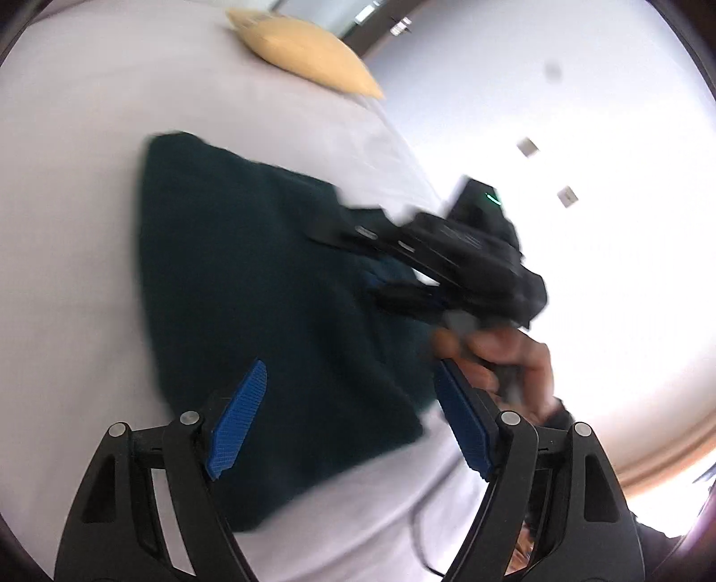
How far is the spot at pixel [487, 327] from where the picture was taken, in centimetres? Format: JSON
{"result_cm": 17.0}
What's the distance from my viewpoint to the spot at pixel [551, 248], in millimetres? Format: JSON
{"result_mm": 1231}
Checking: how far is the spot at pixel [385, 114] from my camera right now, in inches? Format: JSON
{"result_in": 34.5}
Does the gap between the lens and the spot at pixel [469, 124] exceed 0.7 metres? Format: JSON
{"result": true}
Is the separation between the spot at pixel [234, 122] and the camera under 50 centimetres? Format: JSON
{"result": true}
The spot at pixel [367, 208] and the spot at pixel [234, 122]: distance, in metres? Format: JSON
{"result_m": 0.249}
